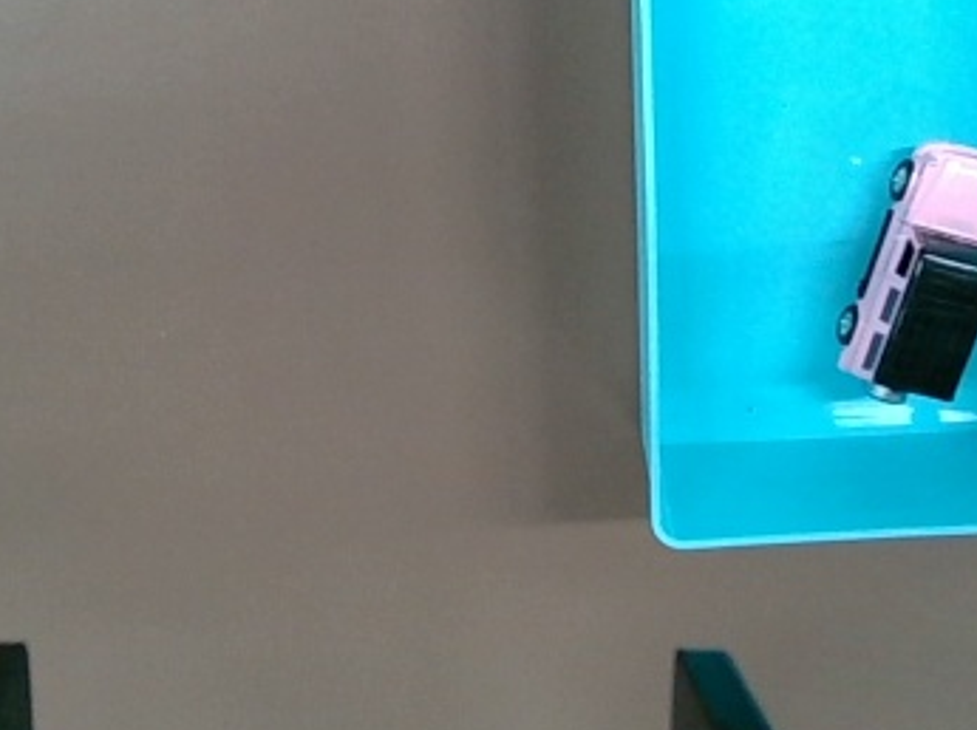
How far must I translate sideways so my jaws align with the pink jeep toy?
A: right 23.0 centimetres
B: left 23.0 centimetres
A: right 23.0 centimetres
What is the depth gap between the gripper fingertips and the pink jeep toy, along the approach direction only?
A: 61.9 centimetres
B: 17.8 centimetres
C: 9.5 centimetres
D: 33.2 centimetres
D: 33.2 centimetres
